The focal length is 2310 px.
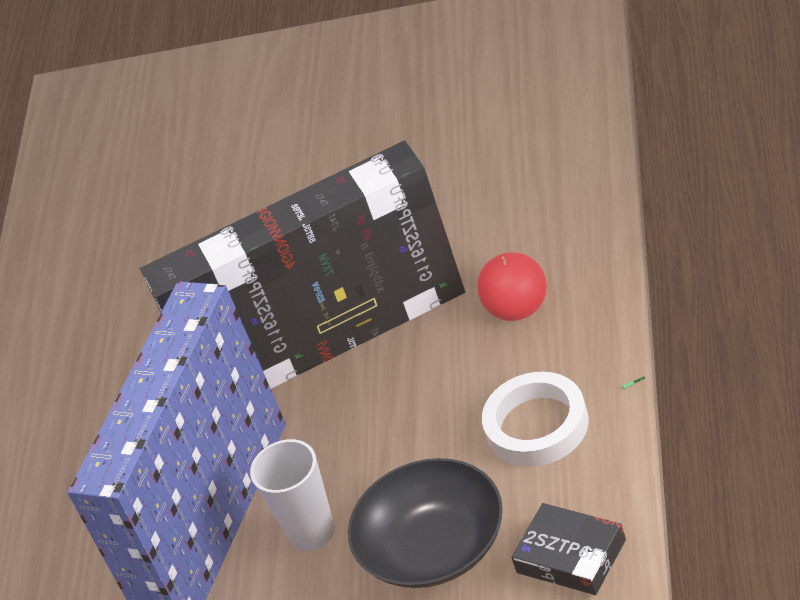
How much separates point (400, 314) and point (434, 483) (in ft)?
0.818

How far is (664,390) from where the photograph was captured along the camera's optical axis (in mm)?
3493

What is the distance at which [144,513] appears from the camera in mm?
2159

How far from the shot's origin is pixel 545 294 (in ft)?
7.963

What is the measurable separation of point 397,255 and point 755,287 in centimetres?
129.8

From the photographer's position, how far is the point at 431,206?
239.8 centimetres

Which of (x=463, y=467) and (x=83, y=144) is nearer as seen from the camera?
(x=463, y=467)

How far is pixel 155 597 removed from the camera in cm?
222.6

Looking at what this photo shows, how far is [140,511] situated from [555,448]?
42.1 cm

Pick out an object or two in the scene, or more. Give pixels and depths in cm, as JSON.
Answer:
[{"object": "cup", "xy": [294, 492], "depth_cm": 222.0}, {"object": "bowl", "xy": [425, 522], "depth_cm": 227.9}]

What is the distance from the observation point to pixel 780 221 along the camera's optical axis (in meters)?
3.679

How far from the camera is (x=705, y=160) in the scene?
381.9 centimetres

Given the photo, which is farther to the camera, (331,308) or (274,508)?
(331,308)

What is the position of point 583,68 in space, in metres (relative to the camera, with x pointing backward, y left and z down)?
(-2.701, -0.215, -0.271)

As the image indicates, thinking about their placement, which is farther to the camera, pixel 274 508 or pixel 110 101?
pixel 110 101

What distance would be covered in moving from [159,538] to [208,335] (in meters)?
0.205

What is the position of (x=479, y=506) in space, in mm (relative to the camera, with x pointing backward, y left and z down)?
(-2263, -78, 203)

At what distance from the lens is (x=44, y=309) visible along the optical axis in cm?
264.4
